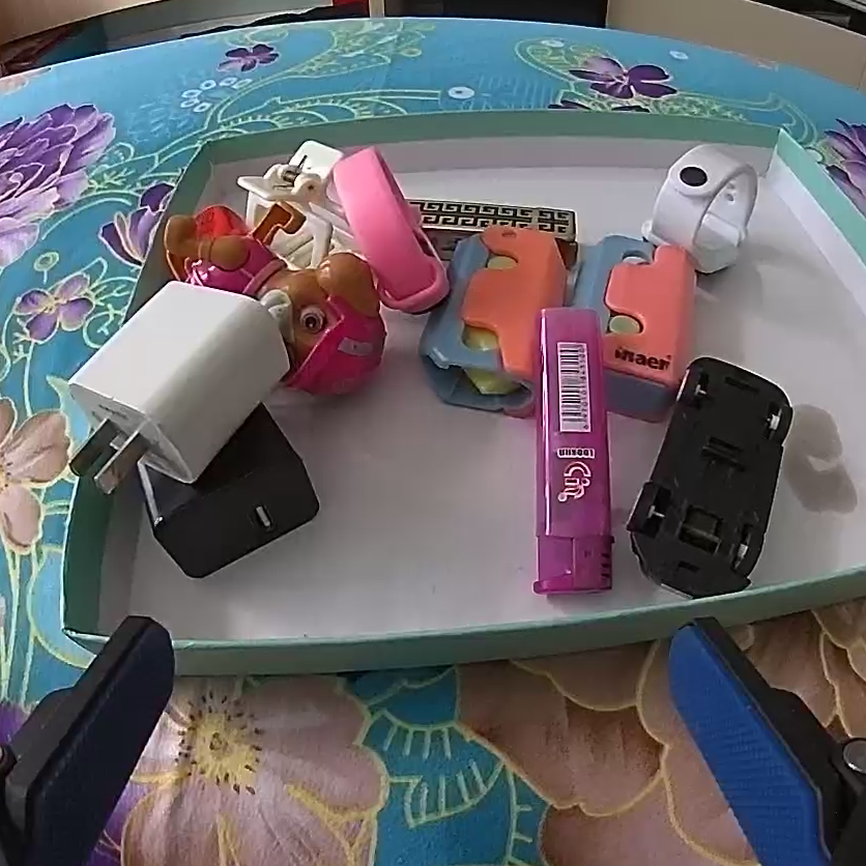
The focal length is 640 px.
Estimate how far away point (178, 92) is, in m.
0.347
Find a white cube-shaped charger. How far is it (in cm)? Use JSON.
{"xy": [181, 383], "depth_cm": 13.8}
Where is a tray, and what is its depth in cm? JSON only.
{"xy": [316, 652], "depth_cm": 13.5}
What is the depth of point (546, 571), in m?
0.158
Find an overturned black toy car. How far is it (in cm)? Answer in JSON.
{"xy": [710, 487], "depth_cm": 15.2}
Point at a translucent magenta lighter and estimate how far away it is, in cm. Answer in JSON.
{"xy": [570, 451], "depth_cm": 16.4}
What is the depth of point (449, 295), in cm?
20.0
